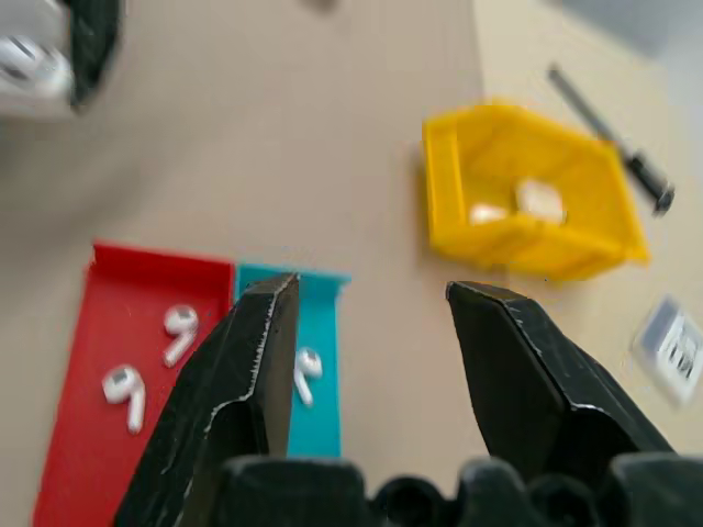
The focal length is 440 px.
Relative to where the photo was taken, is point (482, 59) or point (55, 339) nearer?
point (55, 339)

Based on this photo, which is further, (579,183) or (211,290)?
(579,183)

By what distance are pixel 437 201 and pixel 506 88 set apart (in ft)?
0.84

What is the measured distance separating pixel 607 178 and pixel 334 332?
292mm

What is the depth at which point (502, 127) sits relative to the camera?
0.35 m

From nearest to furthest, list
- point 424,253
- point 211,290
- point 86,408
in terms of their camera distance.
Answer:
point 86,408, point 211,290, point 424,253

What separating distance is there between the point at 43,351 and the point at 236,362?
0.20 metres

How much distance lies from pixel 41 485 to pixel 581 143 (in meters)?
0.43

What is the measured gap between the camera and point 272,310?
0.07m

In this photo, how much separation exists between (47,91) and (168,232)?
0.384 ft

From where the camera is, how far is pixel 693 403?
402mm

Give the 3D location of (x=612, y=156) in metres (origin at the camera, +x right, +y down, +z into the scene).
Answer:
(0.239, -0.094, 0.384)

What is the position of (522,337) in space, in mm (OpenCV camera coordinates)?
(28, 12, 69)

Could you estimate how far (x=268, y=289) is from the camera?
0.08 m

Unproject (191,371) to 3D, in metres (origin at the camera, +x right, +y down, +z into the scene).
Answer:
(-0.023, 0.016, 0.064)

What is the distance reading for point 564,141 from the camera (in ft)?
1.21

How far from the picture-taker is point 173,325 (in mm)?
235

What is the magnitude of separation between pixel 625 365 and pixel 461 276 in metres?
0.18

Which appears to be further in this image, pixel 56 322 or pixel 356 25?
pixel 356 25

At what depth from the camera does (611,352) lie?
15.10 inches

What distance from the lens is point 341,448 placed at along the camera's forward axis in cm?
24.9

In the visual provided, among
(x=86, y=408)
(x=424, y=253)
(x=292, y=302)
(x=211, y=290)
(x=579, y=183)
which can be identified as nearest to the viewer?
(x=292, y=302)

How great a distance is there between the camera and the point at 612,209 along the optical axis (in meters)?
0.38
